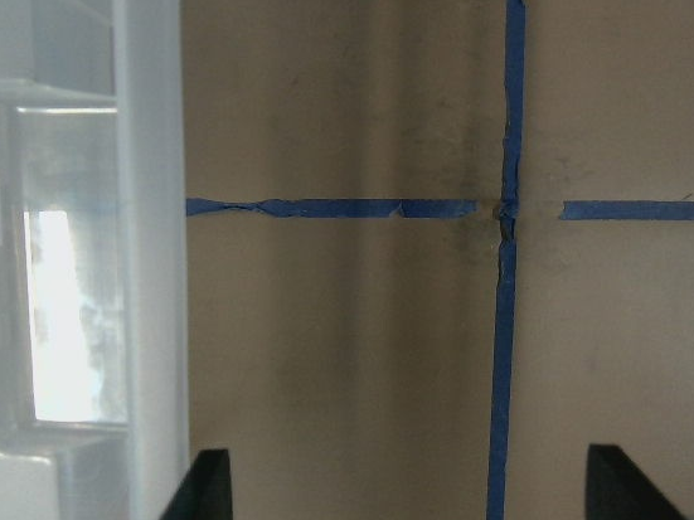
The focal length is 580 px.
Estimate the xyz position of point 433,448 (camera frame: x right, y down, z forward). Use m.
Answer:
(0.050, 0.108, 0.334)

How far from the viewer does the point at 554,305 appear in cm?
31.8

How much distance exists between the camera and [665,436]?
0.328 m

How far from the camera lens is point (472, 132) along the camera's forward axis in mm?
304

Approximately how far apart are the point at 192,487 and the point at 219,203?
0.682 feet

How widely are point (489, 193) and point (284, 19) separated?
140mm

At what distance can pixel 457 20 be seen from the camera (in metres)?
0.295

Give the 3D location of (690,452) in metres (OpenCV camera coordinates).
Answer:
(0.197, 0.111, 0.329)

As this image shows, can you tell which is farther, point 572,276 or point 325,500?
point 325,500

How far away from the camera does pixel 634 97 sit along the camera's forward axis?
0.297 meters

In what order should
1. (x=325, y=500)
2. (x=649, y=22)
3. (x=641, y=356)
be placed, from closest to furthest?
(x=649, y=22) < (x=641, y=356) < (x=325, y=500)

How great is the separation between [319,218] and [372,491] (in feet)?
0.530

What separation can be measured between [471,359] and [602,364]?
0.073 meters

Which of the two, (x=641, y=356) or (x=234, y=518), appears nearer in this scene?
(x=641, y=356)

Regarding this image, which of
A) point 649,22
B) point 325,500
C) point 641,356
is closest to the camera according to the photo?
point 649,22

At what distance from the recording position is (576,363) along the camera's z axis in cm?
32.3

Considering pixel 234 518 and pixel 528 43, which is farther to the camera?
pixel 234 518

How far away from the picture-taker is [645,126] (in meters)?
0.300

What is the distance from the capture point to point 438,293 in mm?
319

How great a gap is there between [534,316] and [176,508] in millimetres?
244

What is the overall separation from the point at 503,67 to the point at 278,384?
21.1 centimetres

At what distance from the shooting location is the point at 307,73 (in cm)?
30.2

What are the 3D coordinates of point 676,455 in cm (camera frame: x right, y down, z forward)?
(18.9, 11.2, 32.9)
